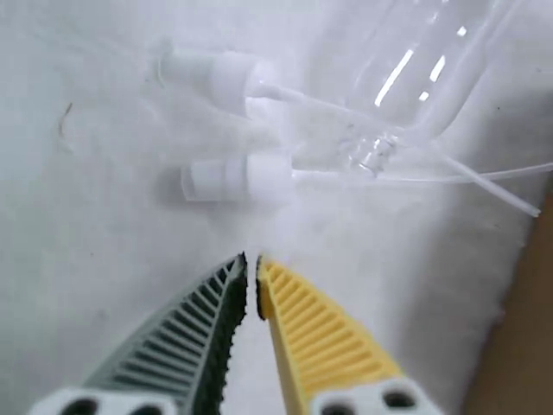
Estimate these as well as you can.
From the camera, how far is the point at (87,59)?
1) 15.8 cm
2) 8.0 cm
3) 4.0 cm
1
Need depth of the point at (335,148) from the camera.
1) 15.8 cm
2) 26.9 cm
1
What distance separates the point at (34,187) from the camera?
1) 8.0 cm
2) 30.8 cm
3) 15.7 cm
3
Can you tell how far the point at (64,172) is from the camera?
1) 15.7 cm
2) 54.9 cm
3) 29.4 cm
1
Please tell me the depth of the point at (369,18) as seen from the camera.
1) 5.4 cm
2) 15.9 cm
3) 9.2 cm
2
